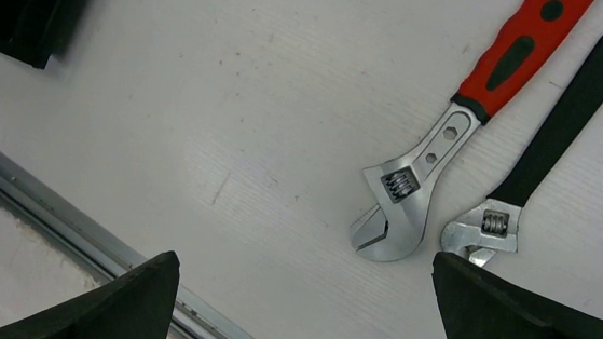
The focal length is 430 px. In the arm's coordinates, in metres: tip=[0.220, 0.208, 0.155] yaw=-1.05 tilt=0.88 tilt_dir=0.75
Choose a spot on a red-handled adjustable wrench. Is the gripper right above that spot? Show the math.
Red-handled adjustable wrench: at (466, 119)
Where the gripper would land: (363, 231)
Gap right in the picture ≈ 0.069 m
Gap up in the picture ≈ 0.076 m
Picture right, in the arm's axes = (cos(yaw), sin(yaw)) = (cos(-1.05), sin(-1.05)) = (0.498, -0.867)
Picture up, in the arm's axes = (-sin(yaw), cos(yaw)) = (0.867, 0.498)
Move = gap right × picture right + gap up × picture up = 0.069 × (0.498, -0.867) + 0.076 × (0.867, 0.498) = (0.100, -0.022) m
Goal = tip + move = (0.220, 0.208) + (0.100, -0.022) = (0.320, 0.186) m
Distance to move = √(0.100² + (-0.022)²) = 0.102 m
Lined up (within 0.02 m)? 0.102 ≥ 0.02, so no
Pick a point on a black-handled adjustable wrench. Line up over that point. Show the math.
Black-handled adjustable wrench: at (552, 146)
Where the gripper would land: (363, 231)
Gap right in the picture ≈ 0.122 m
Gap up in the picture ≈ 0.057 m
Picture right, in the arm's axes = (cos(yaw), sin(yaw)) = (cos(-1.05), sin(-1.05)) = (0.498, -0.867)
Picture up, in the arm's axes = (-sin(yaw), cos(yaw)) = (0.867, 0.498)
Move = gap right × picture right + gap up × picture up = 0.122 × (0.498, -0.867) + 0.057 × (0.867, 0.498) = (0.110, -0.077) m
Goal = tip + move = (0.220, 0.208) + (0.110, -0.077) = (0.330, 0.131) m
Distance to move = √(0.110² + (-0.077)²) = 0.134 m
Already lined up (within 0.02 m)? 0.134 ≥ 0.02, so no
